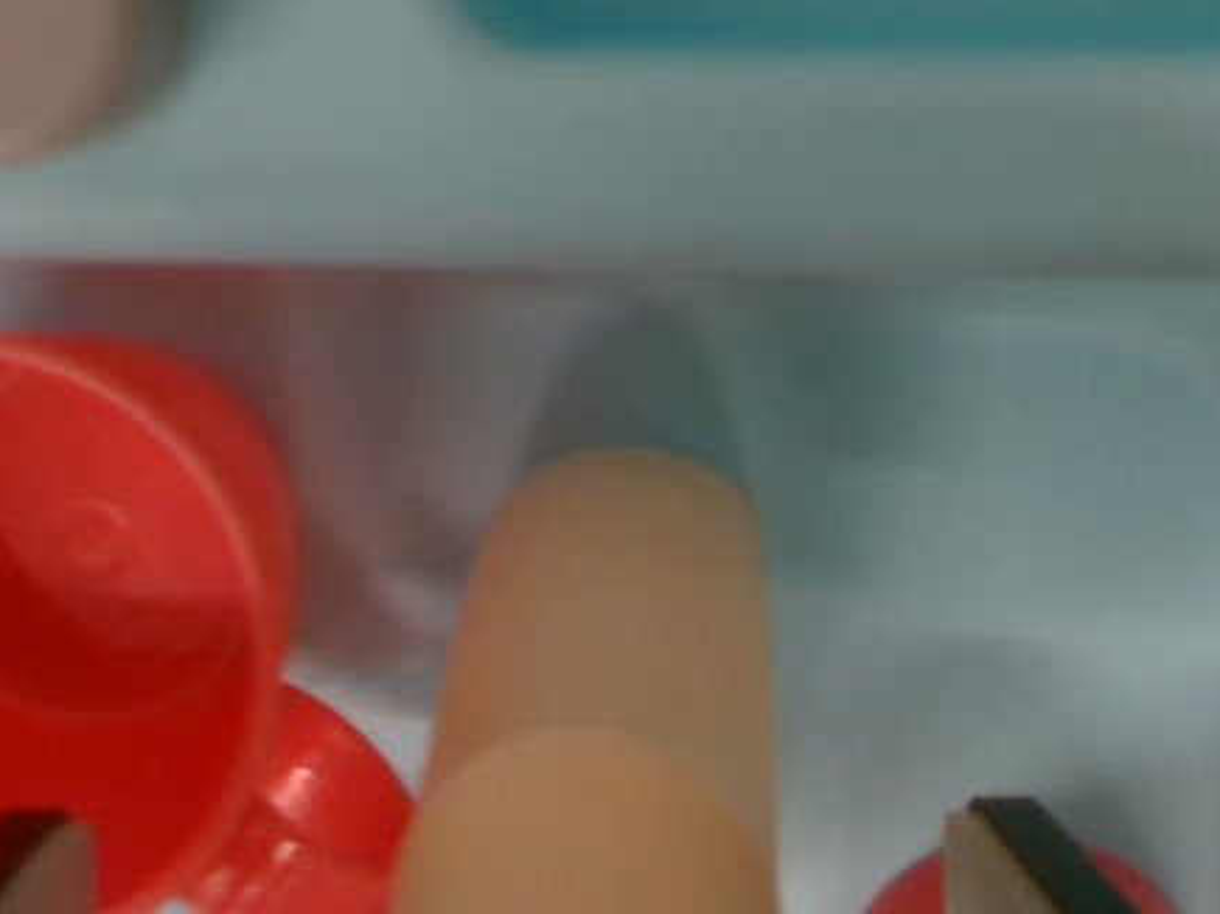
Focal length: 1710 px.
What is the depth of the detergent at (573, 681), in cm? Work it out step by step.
Real size ≈ 2.8 cm
Edge pixels: (444, 681), (772, 681)
Apparent size = 772 - 444 = 328 px
Depth = focal length * real size / apparent size = 1710 * 2.8 / 328 = 14.6 cm
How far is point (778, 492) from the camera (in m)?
0.19
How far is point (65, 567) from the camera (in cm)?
19.1
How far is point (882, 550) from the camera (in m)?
0.19
